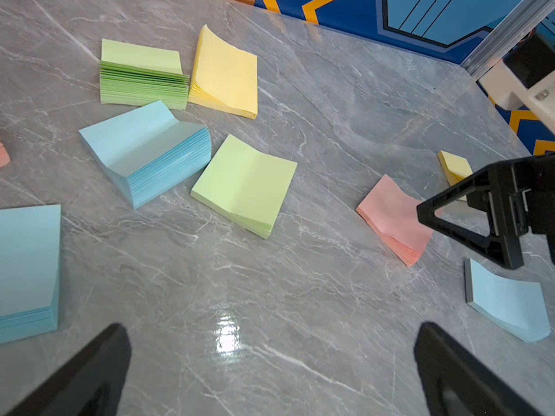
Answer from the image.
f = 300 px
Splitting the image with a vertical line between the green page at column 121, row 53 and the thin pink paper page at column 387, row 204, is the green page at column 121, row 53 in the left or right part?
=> Left.
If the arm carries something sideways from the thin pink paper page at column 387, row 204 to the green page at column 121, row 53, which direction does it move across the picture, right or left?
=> Left.
